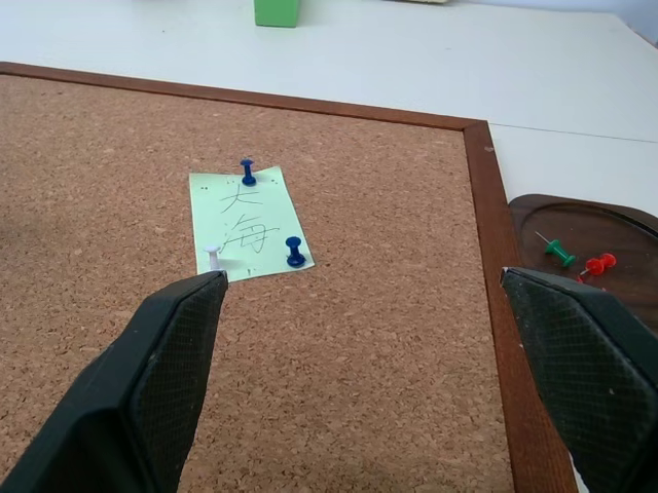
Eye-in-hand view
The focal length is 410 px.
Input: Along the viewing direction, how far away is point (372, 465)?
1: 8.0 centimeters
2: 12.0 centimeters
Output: 2: 12.0 centimeters
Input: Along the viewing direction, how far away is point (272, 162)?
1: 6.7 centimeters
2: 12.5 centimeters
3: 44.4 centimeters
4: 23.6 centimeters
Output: 4: 23.6 centimeters
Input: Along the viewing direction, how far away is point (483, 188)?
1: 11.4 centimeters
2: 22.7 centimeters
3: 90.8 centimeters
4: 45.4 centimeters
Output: 2: 22.7 centimeters
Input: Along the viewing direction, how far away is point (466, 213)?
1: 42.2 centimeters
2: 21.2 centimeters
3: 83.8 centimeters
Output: 2: 21.2 centimeters
